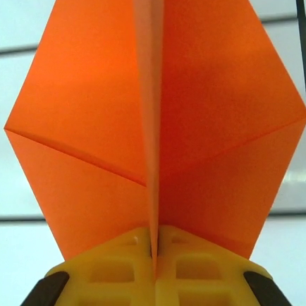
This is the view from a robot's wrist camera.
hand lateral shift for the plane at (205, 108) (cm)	1.5 to the right
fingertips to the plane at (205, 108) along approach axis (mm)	10
